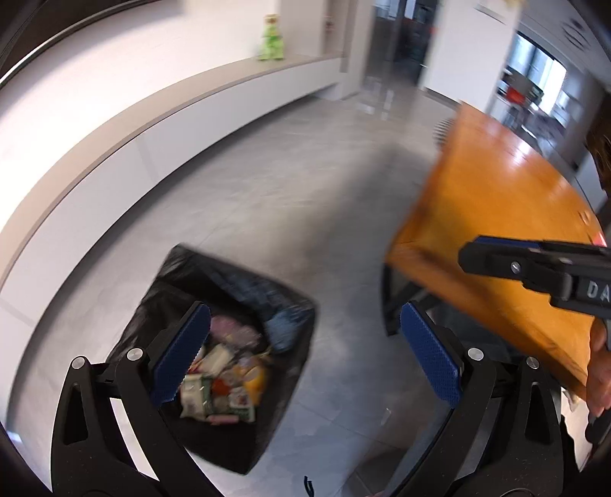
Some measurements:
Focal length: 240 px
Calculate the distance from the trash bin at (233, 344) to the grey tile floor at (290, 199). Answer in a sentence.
The trash bin at (233, 344) and the grey tile floor at (290, 199) sit about 535 millimetres from each other.
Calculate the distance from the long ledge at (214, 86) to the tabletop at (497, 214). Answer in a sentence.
The long ledge at (214, 86) and the tabletop at (497, 214) sit about 838 millimetres from each other.
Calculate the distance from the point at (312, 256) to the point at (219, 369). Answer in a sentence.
The point at (312, 256) and the point at (219, 369) sit about 418 millimetres from each other.
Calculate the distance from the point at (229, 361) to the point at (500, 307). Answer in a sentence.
The point at (229, 361) and the point at (500, 307) sit about 536 millimetres from each other.
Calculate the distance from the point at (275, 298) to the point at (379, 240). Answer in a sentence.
The point at (275, 298) and the point at (379, 240) sit about 489 millimetres from each other.
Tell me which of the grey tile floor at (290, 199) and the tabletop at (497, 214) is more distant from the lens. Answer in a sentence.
Between the grey tile floor at (290, 199) and the tabletop at (497, 214), the one lying at greater depth is the grey tile floor.
